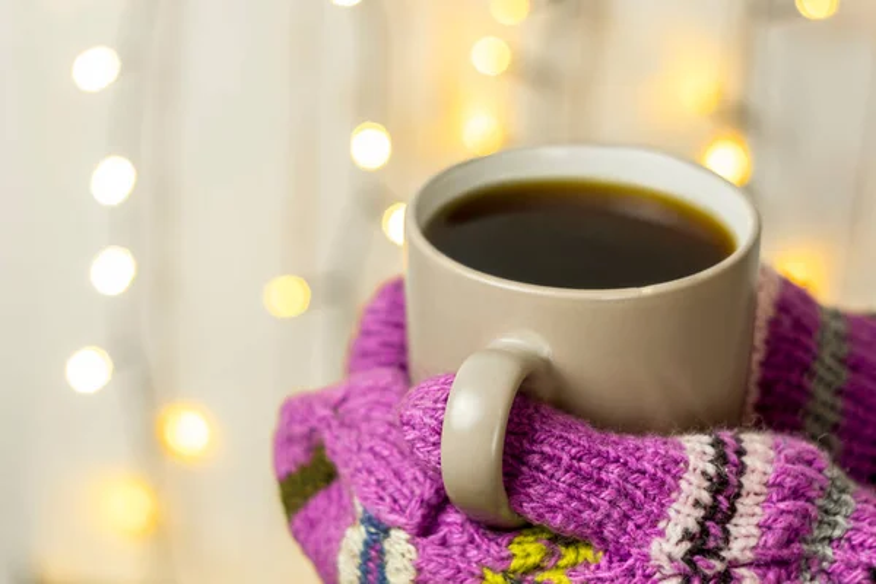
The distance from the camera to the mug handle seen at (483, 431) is 362 millimeters.
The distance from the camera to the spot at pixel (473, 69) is 623 millimeters.
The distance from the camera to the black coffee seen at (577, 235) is 444 millimeters.
